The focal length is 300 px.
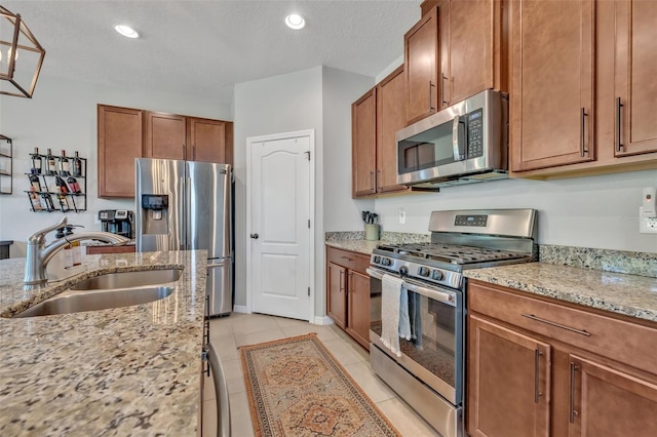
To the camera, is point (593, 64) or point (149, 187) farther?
point (149, 187)

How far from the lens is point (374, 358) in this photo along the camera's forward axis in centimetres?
213

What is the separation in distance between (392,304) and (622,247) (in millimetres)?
1147

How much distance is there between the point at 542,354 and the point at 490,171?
956mm

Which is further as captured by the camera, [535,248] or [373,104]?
[373,104]

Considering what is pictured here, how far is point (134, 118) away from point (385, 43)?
3002 millimetres

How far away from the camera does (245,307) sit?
11.5 feet

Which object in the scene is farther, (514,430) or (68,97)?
(68,97)

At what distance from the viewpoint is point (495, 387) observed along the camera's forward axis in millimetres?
1316

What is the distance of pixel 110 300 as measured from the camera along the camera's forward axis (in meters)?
1.25

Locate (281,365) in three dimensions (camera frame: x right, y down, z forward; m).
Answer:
(-0.36, 1.14, 2.30)

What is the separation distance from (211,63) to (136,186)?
1539 millimetres

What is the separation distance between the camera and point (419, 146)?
214 cm

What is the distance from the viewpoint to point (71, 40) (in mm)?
2795

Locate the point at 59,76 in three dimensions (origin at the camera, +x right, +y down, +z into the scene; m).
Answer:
(-3.19, -1.68, 3.52)

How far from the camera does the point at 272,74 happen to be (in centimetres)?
338

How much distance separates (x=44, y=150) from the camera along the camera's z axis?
350 cm

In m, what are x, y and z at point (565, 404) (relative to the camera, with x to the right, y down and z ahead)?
(0.86, 0.68, 1.08)

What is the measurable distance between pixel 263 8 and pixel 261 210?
1926 mm

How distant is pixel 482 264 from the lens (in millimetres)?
1524

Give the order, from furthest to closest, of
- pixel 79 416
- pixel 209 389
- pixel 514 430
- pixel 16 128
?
1. pixel 16 128
2. pixel 209 389
3. pixel 514 430
4. pixel 79 416

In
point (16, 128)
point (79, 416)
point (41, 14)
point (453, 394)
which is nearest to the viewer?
point (79, 416)

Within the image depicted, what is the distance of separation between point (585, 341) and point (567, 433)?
0.36 metres
